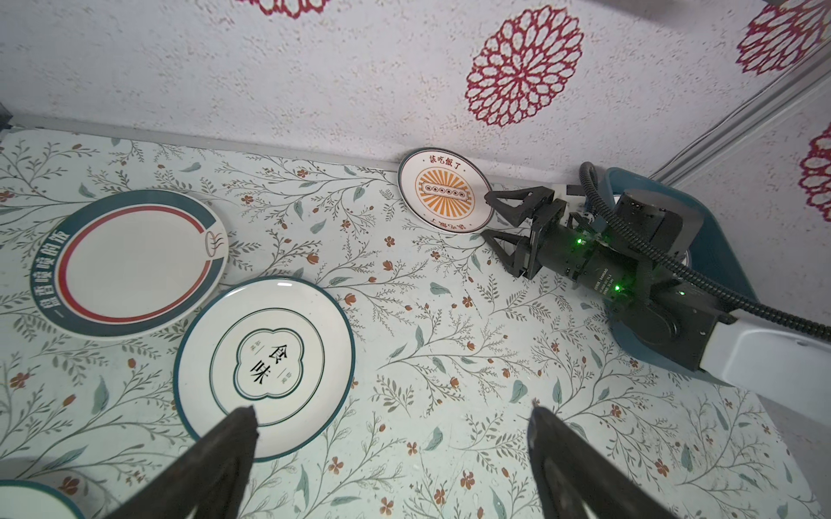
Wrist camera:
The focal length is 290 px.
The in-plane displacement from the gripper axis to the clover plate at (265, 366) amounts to 13.5 cm to the left and 15.6 cm down.
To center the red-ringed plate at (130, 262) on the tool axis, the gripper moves 29.6 cm to the left and 6.7 cm down.
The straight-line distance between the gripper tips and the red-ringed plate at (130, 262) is 38.6 cm.
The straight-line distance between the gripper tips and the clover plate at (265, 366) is 27.1 cm.
